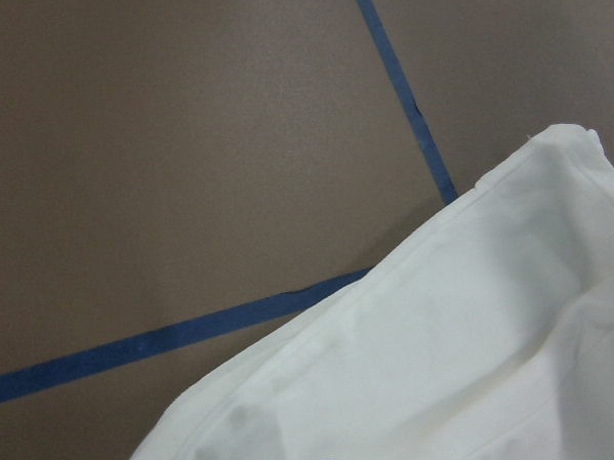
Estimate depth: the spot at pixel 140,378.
That's 18.8 cm.
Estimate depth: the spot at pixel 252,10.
That's 25.8 cm.
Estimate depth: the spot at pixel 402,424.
That's 20.1 cm.
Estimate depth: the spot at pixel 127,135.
That's 21.9 cm.
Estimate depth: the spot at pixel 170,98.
That's 23.0 cm.
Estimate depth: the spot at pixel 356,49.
That's 26.8 cm.
